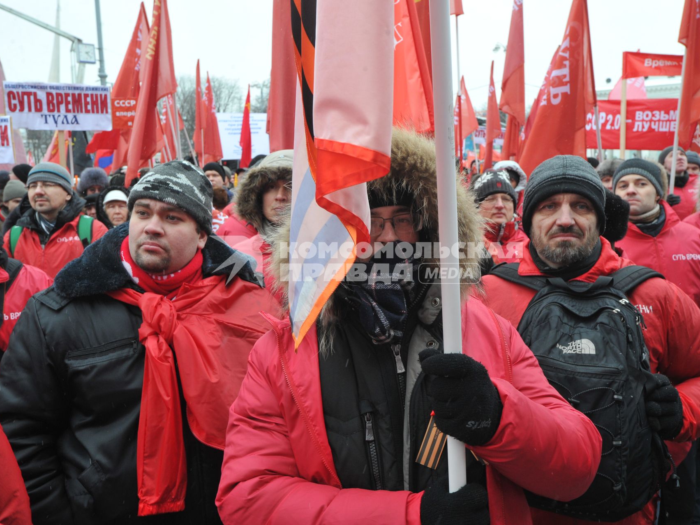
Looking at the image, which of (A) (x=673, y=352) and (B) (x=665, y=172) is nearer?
(A) (x=673, y=352)

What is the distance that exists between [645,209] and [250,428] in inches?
141

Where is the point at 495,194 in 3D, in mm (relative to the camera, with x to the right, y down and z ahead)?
(1309, -608, 5025)

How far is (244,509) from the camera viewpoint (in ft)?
5.14

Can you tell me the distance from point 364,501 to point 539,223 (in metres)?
1.62

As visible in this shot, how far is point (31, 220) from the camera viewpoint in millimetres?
5728

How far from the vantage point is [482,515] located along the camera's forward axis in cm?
146

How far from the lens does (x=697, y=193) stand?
4.53 meters

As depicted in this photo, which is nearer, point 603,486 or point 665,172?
point 603,486

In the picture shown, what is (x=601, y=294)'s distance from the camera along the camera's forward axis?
7.24 ft

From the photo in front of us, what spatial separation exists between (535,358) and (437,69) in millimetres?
1042

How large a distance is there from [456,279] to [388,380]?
41 cm

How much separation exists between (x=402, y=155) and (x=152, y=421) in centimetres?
142

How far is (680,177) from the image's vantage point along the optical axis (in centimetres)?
675

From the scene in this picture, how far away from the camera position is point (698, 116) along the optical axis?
18.5ft

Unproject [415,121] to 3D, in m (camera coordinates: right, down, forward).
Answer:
(0.37, -0.79, 3.13)

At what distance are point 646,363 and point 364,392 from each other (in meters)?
1.19

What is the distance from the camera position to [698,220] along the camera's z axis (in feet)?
14.4

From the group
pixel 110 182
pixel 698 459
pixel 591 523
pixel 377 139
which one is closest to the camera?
pixel 377 139

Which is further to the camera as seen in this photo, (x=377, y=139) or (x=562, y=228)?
(x=562, y=228)

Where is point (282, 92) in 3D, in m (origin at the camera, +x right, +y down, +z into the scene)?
(-0.50, -1.26, 4.19)

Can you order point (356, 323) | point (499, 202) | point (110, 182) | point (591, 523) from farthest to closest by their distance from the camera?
point (110, 182), point (499, 202), point (591, 523), point (356, 323)

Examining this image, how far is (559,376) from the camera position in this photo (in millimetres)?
2068
